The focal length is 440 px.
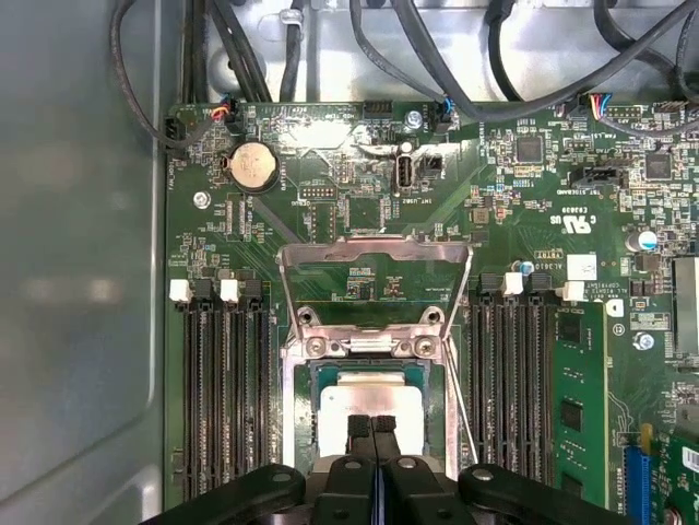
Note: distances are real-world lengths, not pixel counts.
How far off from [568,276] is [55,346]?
19.5 centimetres

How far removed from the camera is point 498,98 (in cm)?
20.7

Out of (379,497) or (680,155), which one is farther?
(680,155)

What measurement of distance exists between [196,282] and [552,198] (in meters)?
0.158

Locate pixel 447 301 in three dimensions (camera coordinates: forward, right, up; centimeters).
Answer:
(18.8, 4.4, -1.5)

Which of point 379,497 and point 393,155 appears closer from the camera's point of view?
point 379,497

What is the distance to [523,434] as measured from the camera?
0.185 meters

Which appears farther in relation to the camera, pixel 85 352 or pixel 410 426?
pixel 410 426

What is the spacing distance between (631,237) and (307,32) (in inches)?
7.01

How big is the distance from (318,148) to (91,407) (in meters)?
0.133

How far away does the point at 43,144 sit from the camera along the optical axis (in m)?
0.118

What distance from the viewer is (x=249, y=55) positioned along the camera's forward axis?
0.204 meters

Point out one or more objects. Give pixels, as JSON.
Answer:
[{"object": "cpu", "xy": [341, 420]}]

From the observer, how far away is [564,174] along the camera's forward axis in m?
0.193

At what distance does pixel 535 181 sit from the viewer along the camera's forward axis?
19.3cm

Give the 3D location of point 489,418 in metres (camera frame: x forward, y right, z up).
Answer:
(0.187, 0.062, -0.065)

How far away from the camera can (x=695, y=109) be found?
19.0 centimetres

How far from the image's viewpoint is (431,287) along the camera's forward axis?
0.191m
